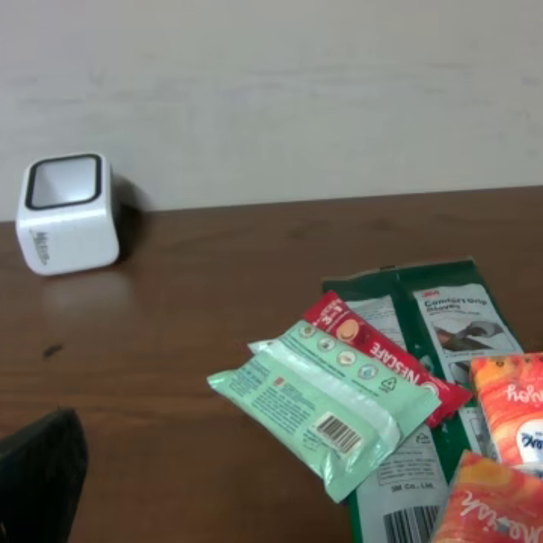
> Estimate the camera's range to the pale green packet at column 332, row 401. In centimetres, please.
approximately 29.3 centimetres
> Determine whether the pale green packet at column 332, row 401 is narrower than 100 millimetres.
yes
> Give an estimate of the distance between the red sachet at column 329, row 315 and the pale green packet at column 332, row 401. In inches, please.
approximately 3.9 inches
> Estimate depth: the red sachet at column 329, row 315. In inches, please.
approximately 15.0 inches
